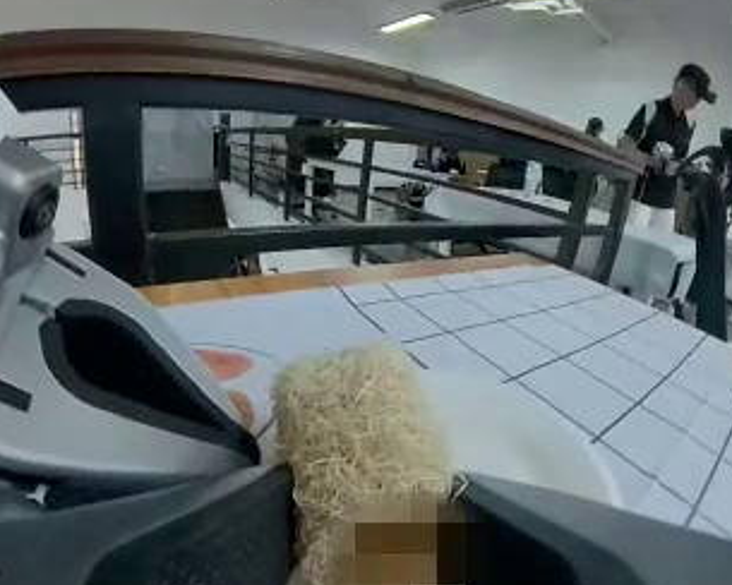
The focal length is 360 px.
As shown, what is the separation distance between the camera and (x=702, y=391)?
23.7 centimetres

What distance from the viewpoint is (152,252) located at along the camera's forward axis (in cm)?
38.7

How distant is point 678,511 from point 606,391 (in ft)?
0.351

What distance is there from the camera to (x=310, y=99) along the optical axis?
0.412m

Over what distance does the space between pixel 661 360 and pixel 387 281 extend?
0.285 metres

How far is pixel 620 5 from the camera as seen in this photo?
301.8cm

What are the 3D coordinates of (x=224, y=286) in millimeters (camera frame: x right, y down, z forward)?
(-131, -6, 325)

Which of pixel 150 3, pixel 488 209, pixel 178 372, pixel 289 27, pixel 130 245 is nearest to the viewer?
pixel 178 372

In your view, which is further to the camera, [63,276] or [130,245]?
[130,245]

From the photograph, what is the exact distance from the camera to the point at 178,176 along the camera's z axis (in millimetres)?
6385

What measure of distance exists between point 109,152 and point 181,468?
0.361m

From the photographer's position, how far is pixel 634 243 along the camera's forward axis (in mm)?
1113

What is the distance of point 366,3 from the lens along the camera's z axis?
491.1 centimetres

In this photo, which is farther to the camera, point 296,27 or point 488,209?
point 296,27

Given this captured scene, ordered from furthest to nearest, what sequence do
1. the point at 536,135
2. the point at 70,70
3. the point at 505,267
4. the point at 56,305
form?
the point at 536,135, the point at 505,267, the point at 70,70, the point at 56,305

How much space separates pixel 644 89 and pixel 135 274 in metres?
5.156

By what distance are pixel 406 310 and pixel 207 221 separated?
581.6 cm

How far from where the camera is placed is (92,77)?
0.285 m

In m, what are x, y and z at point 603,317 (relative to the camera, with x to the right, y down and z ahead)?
(0.267, 0.027, 0.364)

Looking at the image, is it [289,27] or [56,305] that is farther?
[289,27]

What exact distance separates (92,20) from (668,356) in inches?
268.83

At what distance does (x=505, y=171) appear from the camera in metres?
3.580

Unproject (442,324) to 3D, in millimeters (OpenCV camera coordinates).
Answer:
(66, 28, 309)
